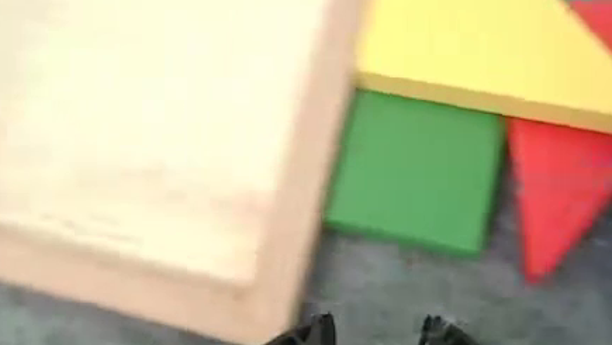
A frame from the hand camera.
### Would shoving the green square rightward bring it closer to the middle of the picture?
No

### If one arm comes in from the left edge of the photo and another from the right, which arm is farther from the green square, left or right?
Left

